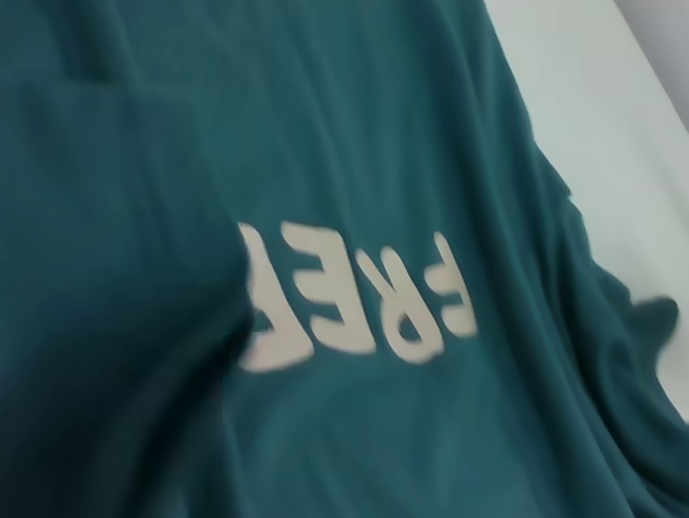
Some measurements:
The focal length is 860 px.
- depth from camera for pixel 142,254
- approximately 24.8 cm
- Where along the depth axis is pixel 298,209, counting from the camera?
- approximately 33.1 cm
- Find the depth of pixel 54,320.
- approximately 22.1 cm
- camera to pixel 206,373 distance pls
- approximately 24.6 cm
- camera to pixel 668,473 distance pls
- approximately 40.1 cm
- Guess how far pixel 547,337 is from the lens.
- approximately 39.4 cm
- depth from camera for pixel 71,19
- approximately 28.3 cm
